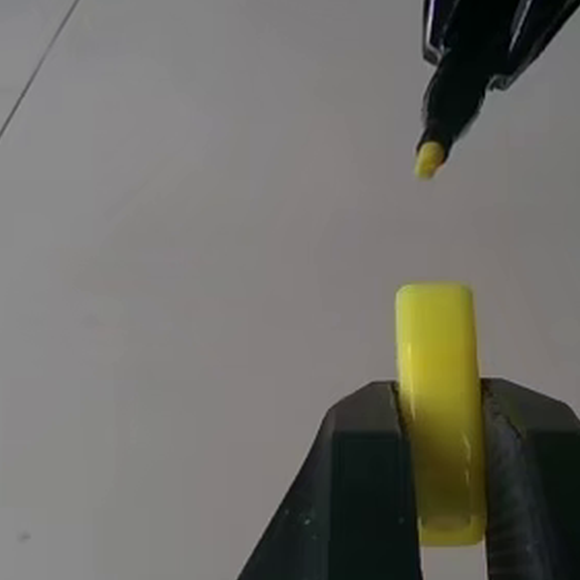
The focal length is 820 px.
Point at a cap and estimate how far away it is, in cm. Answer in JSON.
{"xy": [438, 405], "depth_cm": 9.3}
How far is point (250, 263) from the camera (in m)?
0.29
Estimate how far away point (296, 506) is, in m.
0.07
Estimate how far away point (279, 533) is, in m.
0.07
